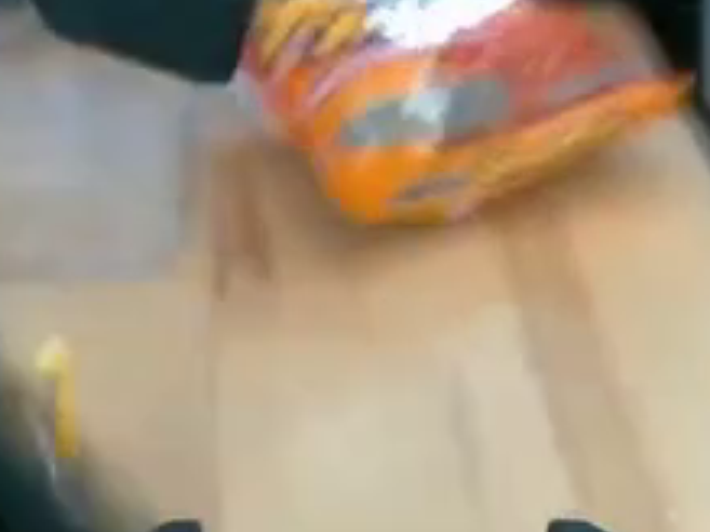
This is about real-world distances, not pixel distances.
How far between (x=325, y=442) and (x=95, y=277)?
9.8 cm

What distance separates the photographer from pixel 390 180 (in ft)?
1.146

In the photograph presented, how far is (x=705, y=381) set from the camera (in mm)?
321

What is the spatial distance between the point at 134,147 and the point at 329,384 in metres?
0.135

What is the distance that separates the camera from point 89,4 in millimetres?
155

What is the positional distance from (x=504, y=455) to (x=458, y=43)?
14.4 centimetres

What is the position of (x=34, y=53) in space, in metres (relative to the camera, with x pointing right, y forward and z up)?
(-0.133, 0.434, 0.087)

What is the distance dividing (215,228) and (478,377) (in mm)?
105

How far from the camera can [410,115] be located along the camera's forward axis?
35.3cm

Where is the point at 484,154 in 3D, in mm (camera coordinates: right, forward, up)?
(42, 359, 36)

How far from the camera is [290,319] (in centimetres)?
32.8

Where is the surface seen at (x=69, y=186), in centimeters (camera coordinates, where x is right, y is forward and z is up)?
(-10.1, 36.8, 2.8)

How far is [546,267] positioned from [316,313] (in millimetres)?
80

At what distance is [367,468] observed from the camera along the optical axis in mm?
285

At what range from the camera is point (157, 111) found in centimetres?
40.9

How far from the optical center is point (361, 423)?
0.297m

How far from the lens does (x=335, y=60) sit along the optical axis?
0.358 metres
